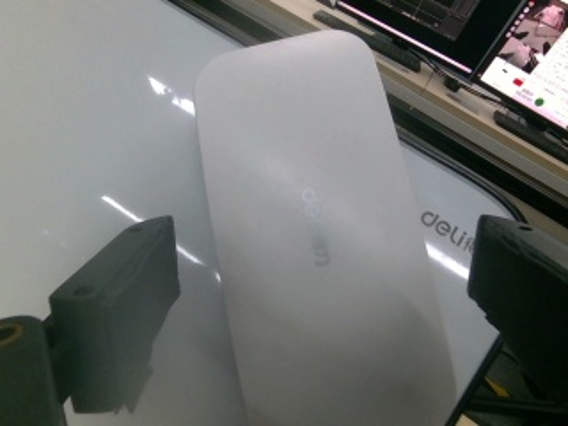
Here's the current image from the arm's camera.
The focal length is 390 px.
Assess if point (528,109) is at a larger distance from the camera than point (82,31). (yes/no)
yes
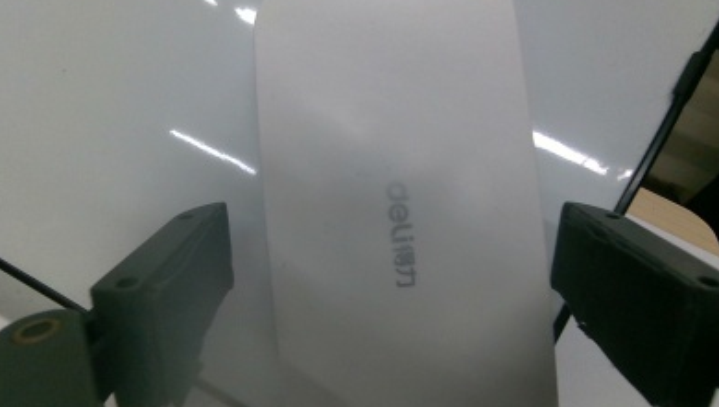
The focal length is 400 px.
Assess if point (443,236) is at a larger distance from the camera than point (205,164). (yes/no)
no
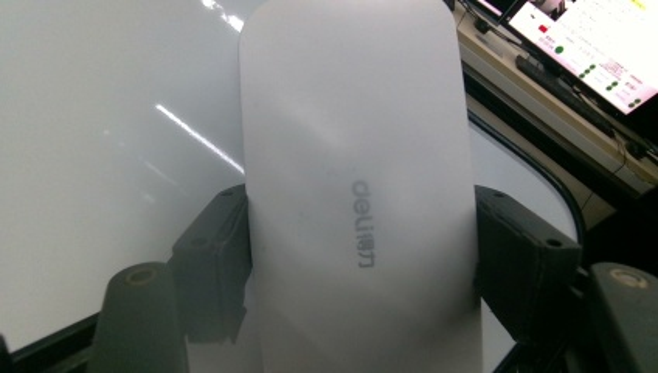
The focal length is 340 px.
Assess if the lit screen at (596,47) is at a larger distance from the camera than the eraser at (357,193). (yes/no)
yes
